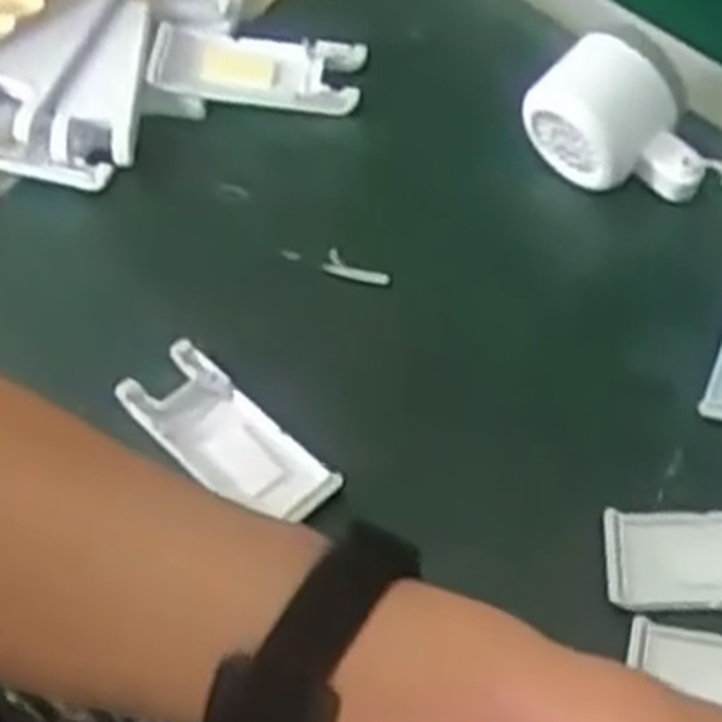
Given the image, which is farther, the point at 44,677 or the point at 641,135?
the point at 641,135

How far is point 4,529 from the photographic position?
383mm

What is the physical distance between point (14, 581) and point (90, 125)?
360mm

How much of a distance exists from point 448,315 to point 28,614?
0.291 m

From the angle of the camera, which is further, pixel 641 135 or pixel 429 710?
pixel 641 135

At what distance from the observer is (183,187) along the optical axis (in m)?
0.689

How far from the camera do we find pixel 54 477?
0.384m

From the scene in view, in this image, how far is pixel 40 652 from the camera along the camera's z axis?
380mm

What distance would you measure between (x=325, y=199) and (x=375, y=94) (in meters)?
0.088

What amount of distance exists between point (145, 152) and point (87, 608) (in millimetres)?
378

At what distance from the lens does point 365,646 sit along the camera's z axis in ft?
1.132

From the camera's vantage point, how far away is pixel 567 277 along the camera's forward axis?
626 mm

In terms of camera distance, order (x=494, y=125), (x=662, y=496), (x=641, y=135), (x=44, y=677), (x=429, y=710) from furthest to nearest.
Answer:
1. (x=494, y=125)
2. (x=641, y=135)
3. (x=662, y=496)
4. (x=44, y=677)
5. (x=429, y=710)

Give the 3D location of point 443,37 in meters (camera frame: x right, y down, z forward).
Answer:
(0.044, -0.170, 0.711)

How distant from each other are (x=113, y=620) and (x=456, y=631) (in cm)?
9.8

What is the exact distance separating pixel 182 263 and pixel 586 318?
203 mm

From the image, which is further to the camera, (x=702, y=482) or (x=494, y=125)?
(x=494, y=125)

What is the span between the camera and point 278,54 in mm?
714

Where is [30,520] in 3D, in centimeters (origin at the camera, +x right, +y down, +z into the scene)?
(-9.3, 4.5, 38.2)

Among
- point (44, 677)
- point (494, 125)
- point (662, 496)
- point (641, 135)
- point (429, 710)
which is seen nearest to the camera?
point (429, 710)

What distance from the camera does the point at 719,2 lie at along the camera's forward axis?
4.158ft

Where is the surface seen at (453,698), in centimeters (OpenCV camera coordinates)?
(2.3, 8.4, 33.0)

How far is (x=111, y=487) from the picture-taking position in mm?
385
